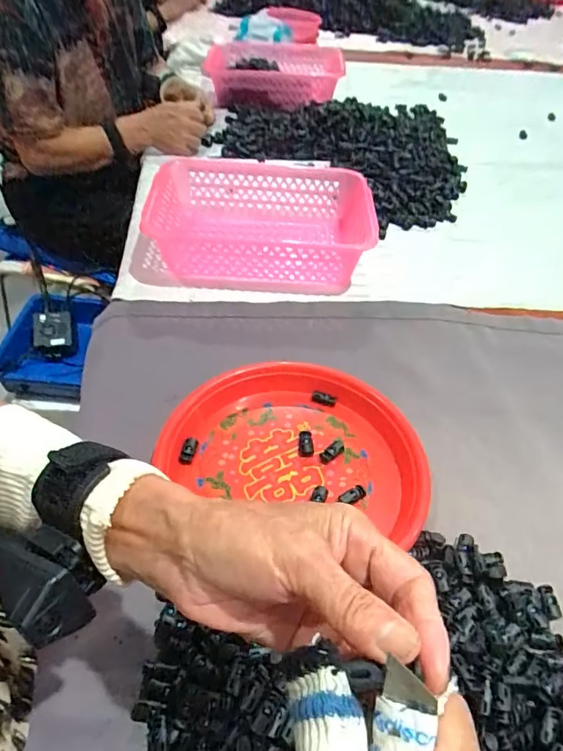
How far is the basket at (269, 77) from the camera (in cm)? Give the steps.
Endpoints: (203, 71), (345, 74)
True size ≈ 32.1 cm
Apparent size = √((345 − 203)² + (74 − 71)²) = 142 px
Focal length ≈ 470 px
Depth = focal length × true size / apparent size = 470 × 32.1 / 142 = 106.2 cm
